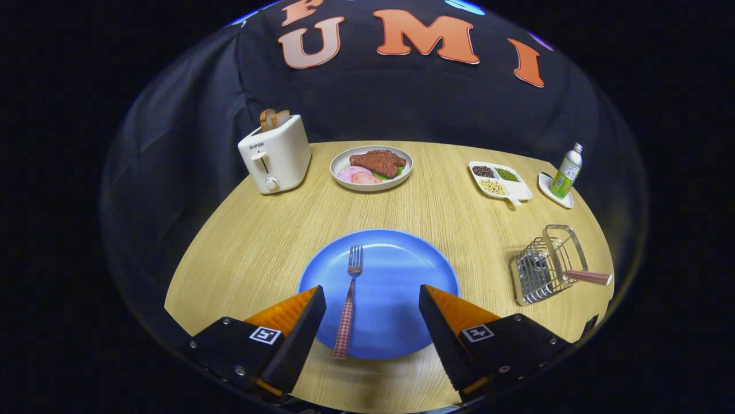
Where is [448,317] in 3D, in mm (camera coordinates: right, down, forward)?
(45, 70, 90)

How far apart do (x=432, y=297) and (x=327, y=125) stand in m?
0.764

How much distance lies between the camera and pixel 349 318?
0.176 m

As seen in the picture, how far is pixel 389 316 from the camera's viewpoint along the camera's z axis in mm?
201

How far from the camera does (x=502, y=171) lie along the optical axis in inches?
15.83

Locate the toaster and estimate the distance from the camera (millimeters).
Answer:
(274, 153), 332 millimeters

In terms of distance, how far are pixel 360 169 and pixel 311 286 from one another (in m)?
0.315

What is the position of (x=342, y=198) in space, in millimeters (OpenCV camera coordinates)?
(-62, -38, 385)

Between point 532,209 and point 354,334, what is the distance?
17.44 inches

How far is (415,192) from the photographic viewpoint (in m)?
0.383

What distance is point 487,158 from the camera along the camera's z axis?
0.487 m

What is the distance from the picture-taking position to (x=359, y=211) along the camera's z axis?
0.353 metres

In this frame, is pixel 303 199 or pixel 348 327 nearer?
pixel 348 327

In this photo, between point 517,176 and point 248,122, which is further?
point 248,122

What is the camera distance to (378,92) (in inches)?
20.42

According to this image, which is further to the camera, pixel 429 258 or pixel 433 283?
pixel 429 258

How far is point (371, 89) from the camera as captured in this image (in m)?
0.515

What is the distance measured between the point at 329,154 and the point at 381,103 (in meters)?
0.284
